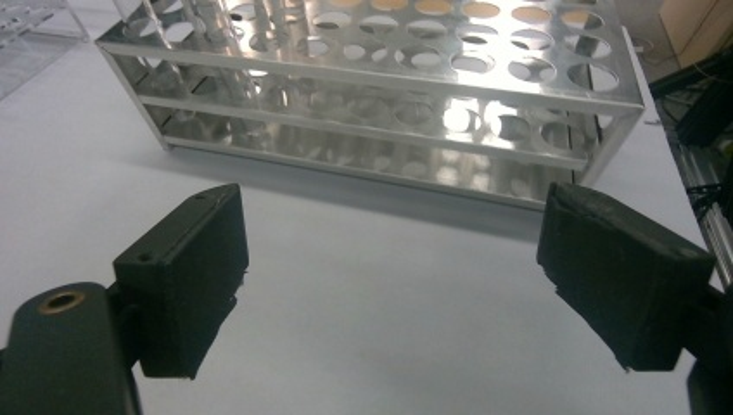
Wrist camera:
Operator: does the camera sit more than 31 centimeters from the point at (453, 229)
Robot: no
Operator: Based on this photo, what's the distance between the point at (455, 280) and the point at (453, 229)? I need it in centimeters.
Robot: 3.0 centimeters
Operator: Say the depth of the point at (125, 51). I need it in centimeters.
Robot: 18.2 centimeters
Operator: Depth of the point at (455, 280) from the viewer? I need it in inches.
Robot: 7.0 inches
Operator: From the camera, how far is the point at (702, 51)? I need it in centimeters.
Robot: 126.8 centimeters
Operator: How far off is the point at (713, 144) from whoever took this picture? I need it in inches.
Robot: 46.0 inches
